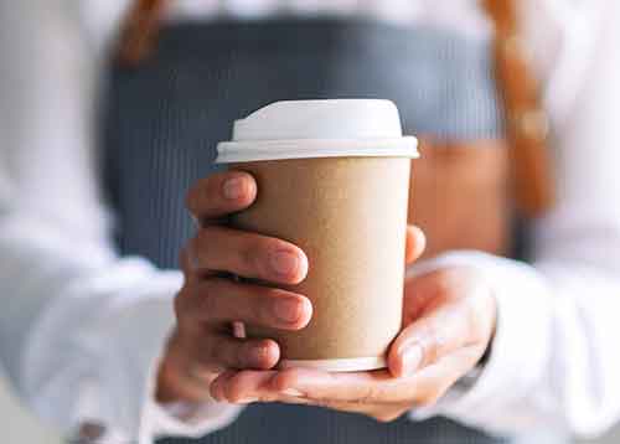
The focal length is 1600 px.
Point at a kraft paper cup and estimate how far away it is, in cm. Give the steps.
Pixel: (331, 221)
Endpoints: (314, 102), (356, 370)
Apparent size = sqrt((356 - 314)**2 + (370 - 102)**2) = 271 px
Physical size ~ 11.6 cm
Distance = focal length * physical size / apparent size = 1600 * 11.6 / 271 = 68.5 cm
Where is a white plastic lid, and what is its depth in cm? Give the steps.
Pixel: (318, 132)
Endpoints: (218, 144), (412, 137)
Apparent size = sqrt((412 - 218)**2 + (144 - 137)**2) = 194 px
Physical size ~ 8.1 cm
Distance = focal length * physical size / apparent size = 1600 * 8.1 / 194 = 66.8 cm
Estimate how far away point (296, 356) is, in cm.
69.9
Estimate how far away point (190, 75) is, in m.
0.980
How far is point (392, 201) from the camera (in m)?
0.691
